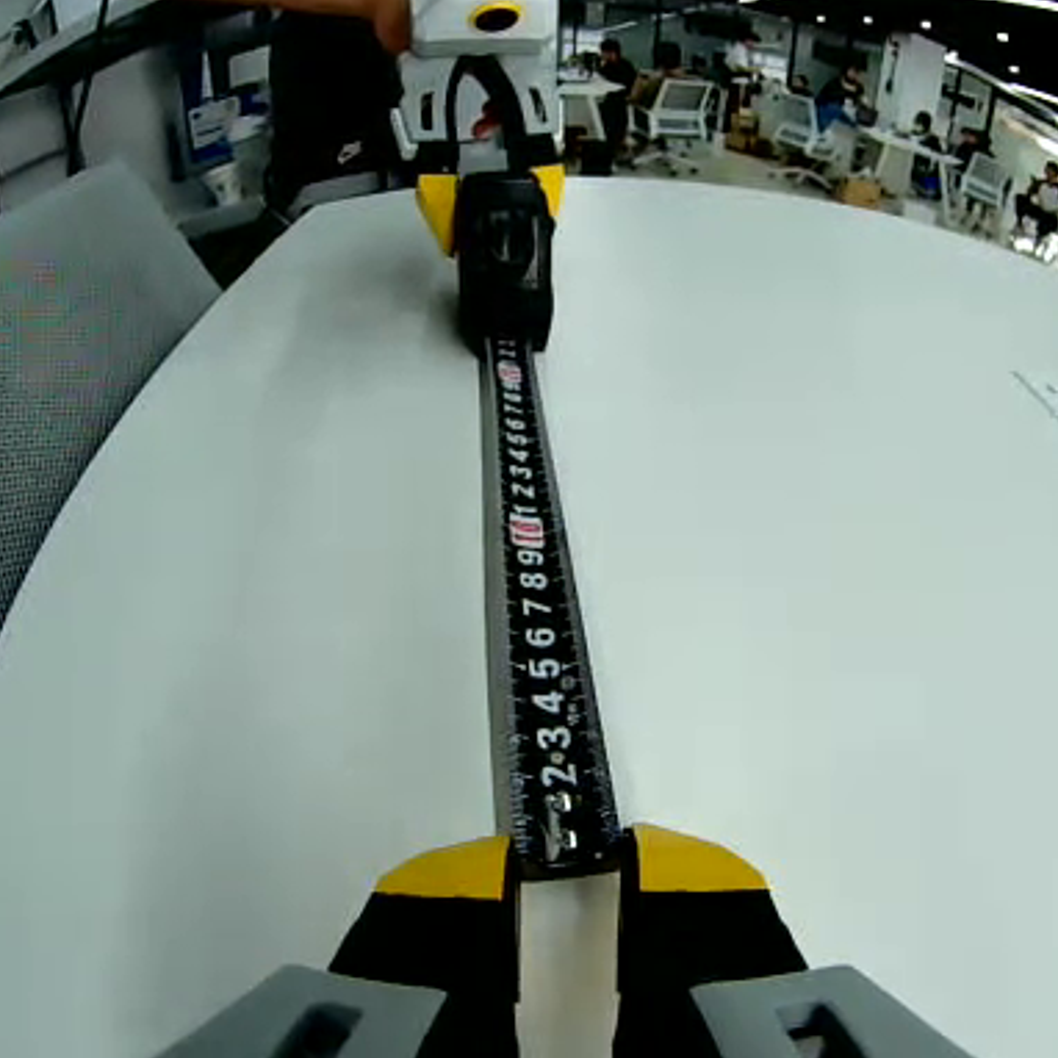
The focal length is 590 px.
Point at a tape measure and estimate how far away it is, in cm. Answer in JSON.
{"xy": [560, 815], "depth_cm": 11.7}
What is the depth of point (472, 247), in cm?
25.0
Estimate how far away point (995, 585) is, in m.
0.185
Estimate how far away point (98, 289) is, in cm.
25.2
